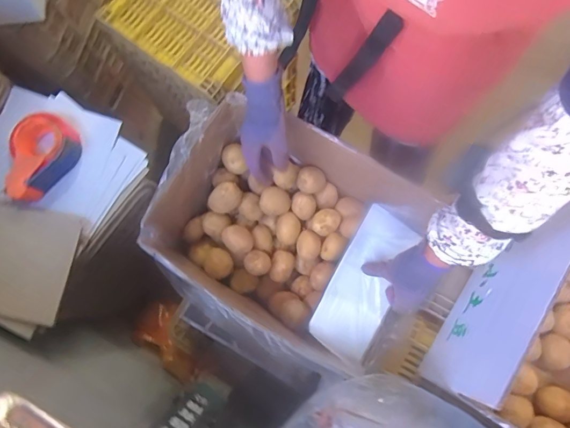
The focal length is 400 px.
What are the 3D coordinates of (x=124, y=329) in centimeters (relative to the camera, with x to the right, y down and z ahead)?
(-41.8, 30.0, 102.9)

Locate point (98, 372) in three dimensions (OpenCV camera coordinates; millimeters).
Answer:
(-389, 329, 823)

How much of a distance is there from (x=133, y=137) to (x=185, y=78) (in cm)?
58.4

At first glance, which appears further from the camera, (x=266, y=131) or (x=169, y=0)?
(x=169, y=0)

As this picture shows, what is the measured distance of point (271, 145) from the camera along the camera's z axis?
558 mm

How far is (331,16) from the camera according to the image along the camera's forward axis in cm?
66.0

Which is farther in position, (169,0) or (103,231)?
(169,0)

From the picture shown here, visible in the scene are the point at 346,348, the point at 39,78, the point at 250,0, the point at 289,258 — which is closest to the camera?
the point at 250,0

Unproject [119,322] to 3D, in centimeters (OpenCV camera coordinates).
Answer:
(-42.8, 28.0, 102.2)

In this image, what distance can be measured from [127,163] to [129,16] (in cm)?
34.3

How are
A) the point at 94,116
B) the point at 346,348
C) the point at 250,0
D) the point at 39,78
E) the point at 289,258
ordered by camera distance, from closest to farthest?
1. the point at 250,0
2. the point at 346,348
3. the point at 289,258
4. the point at 94,116
5. the point at 39,78

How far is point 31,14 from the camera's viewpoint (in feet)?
2.590

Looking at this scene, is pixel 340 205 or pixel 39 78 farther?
pixel 39 78

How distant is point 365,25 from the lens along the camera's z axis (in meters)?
0.605

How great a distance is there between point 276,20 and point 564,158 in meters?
0.343

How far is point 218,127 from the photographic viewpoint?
646 mm

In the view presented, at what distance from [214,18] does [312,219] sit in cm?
51.1

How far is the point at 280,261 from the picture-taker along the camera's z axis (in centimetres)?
71.1

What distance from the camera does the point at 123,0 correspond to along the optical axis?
0.875 metres

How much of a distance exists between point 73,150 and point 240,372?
590 millimetres

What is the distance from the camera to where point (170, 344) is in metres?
1.029

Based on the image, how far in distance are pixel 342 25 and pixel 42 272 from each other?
2.289 feet

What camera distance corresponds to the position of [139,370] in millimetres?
914
